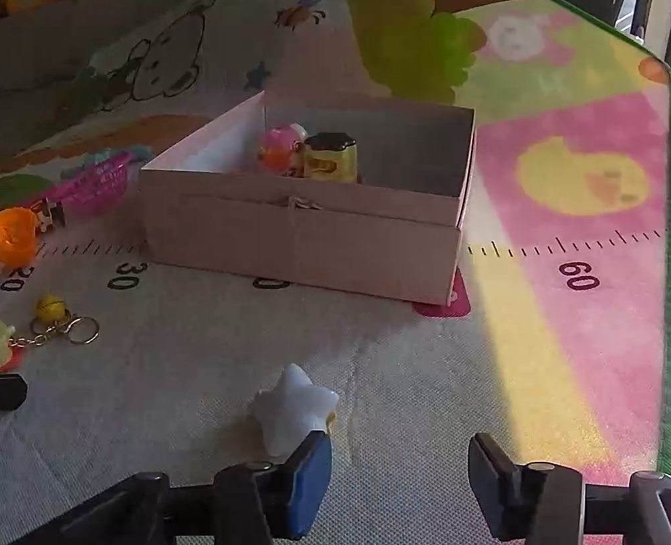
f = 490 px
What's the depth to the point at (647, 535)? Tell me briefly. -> Looks like 5.7 centimeters.
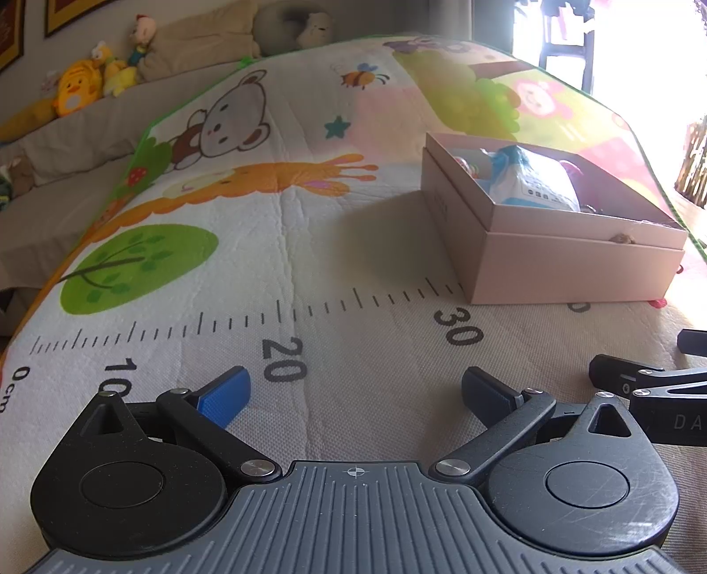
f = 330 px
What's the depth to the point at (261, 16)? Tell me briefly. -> Looks like 90.2 centimeters.
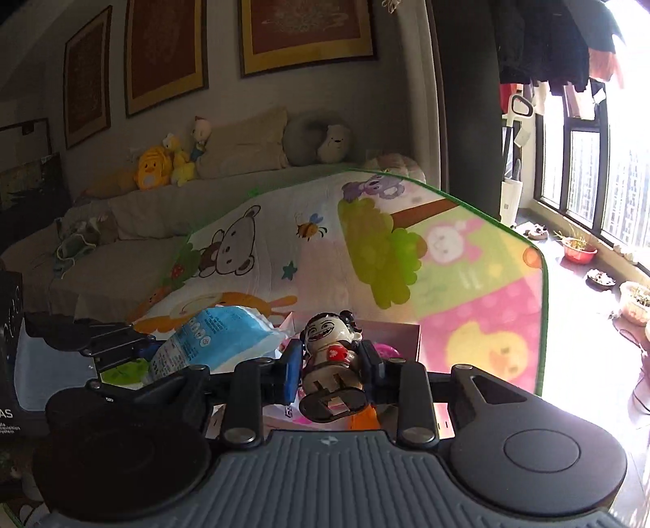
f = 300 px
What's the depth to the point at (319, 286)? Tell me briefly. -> Looks like 63.5 centimeters.
